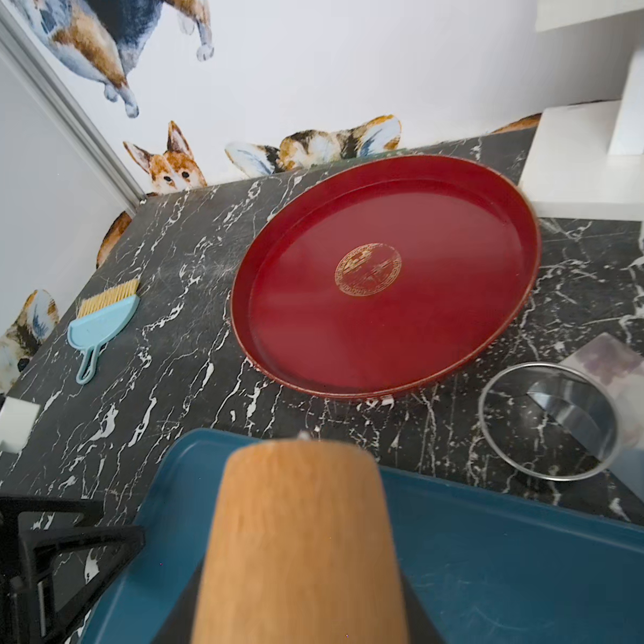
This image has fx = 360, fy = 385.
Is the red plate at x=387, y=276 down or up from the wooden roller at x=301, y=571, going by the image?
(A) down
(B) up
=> (B) up
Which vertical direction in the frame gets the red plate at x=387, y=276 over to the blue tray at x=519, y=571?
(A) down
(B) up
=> (A) down
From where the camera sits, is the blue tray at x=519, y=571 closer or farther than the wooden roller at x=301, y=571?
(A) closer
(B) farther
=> (B) farther
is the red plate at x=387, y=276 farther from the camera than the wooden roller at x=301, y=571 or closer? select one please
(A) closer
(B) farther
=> (B) farther
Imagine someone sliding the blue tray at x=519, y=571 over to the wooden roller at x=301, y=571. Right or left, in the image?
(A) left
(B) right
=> (A) left
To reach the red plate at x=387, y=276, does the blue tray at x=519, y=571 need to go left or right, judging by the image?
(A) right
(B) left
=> (B) left
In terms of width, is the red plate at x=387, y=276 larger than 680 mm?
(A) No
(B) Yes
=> (A) No
